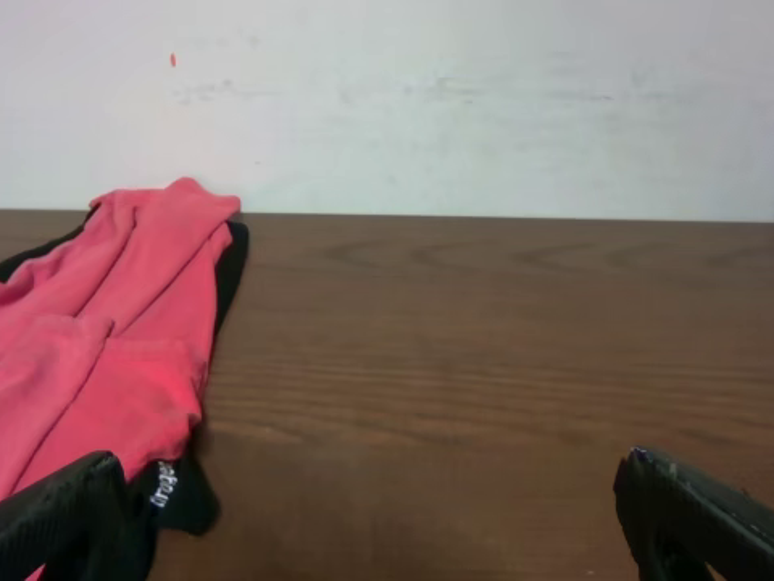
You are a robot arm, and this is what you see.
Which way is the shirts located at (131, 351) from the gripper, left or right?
left
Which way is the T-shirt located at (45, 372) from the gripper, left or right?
left
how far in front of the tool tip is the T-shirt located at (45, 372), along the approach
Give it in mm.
199
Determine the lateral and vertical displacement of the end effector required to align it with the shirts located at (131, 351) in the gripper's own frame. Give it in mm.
left by 162, down by 118
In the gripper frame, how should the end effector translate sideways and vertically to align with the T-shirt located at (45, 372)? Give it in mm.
left by 205, down by 117
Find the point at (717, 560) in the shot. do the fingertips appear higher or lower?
higher
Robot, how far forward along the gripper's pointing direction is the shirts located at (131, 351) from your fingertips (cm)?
22.6
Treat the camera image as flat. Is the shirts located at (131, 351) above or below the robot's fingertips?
above
